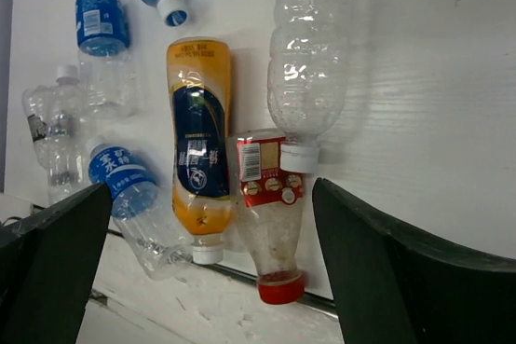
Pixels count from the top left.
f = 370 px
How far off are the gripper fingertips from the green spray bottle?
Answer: Not visible
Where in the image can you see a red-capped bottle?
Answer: (266, 201)
